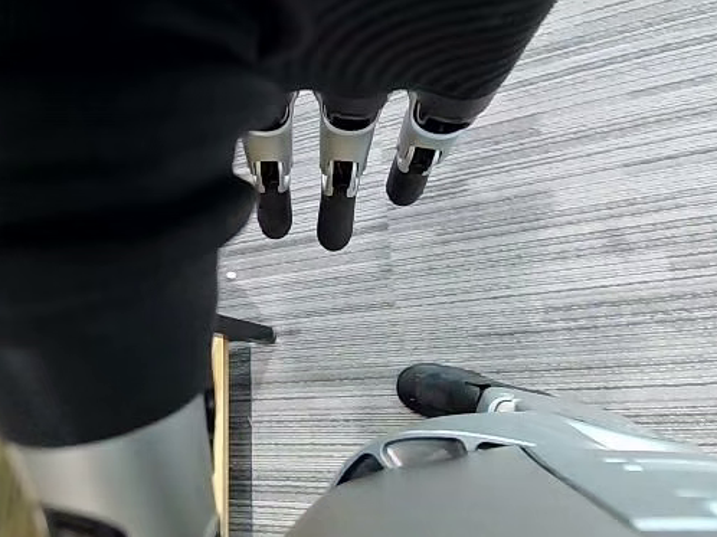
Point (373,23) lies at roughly 6 cm from the camera.
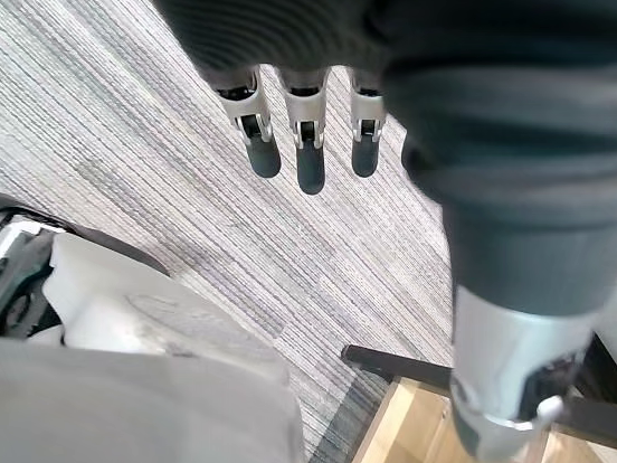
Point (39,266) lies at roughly 16 cm from the camera.
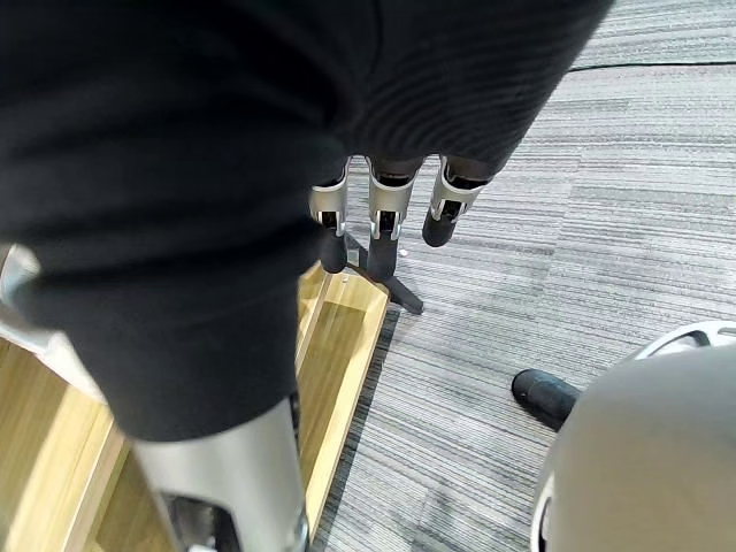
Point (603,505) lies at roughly 10 cm from the camera.
